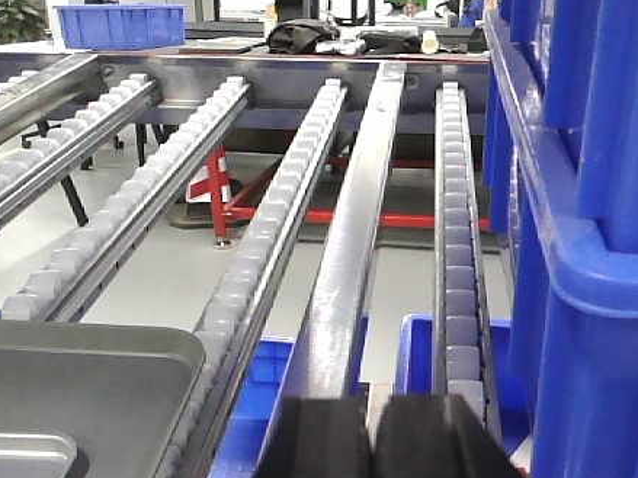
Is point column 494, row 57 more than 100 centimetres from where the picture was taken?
No.
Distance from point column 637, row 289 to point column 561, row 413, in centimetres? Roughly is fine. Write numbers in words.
Eight centimetres.
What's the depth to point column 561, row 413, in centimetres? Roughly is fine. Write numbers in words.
Twenty-eight centimetres.
